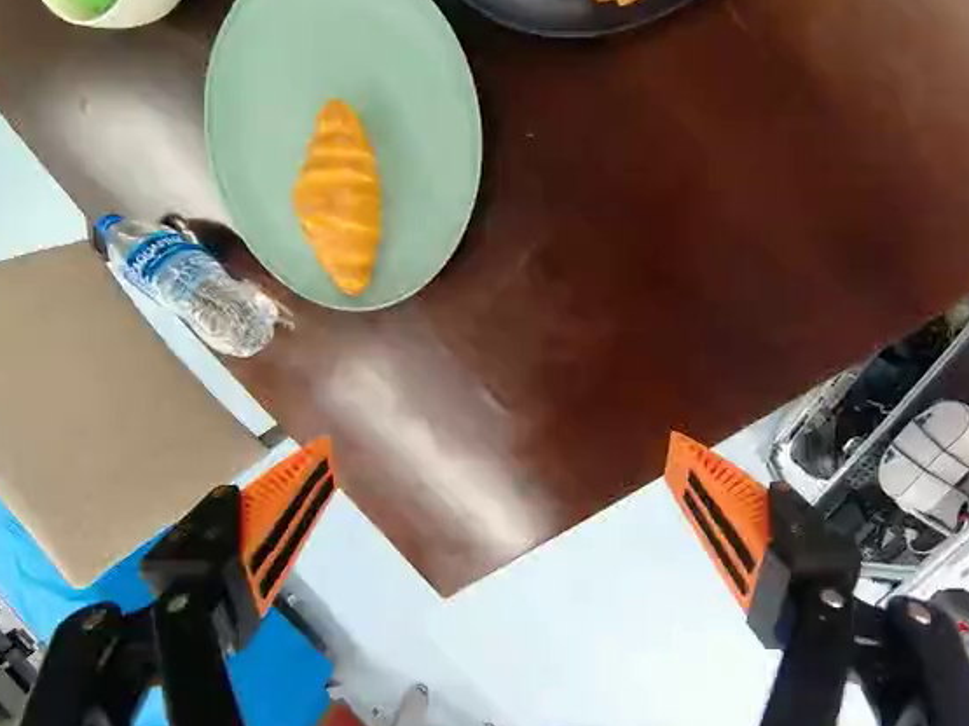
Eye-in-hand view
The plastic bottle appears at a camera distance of 382 mm.
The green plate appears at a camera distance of 306 mm.
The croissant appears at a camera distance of 311 mm.
